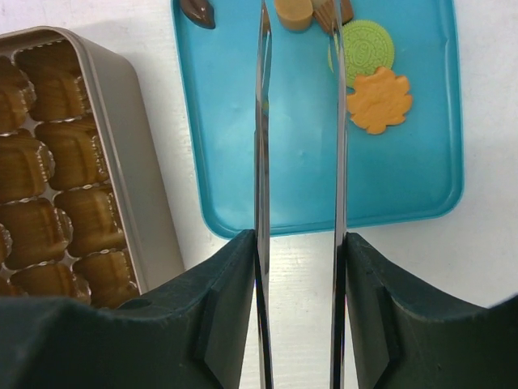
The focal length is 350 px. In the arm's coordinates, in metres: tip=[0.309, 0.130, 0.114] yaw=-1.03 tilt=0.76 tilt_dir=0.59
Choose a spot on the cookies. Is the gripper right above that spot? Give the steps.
Cookies: pixel (379, 99)
Spot straight below the gripper: (307, 202)
Offset right in the image ≈ 0.047 m
Offset up in the image ≈ 0.070 m
Image right, in the arm's axes = (cos(yaw), sin(yaw)) = (cos(-1.03), sin(-1.03)) = (0.515, -0.857)
Image up, in the arm's axes = (-sin(yaw), cos(yaw)) = (0.857, 0.515)
Move = offset right × image right + offset up × image up = 0.047 × (0.515, -0.857) + 0.070 × (0.857, 0.515) = (0.084, -0.004) m
New position = tip + move = (0.309, 0.130) + (0.084, -0.004) = (0.393, 0.126) m
Distance to move = √(0.084² + (-0.004)²) = 0.084 m
Lined up (within 0.02 m)? 0.084 ≥ 0.02, so no
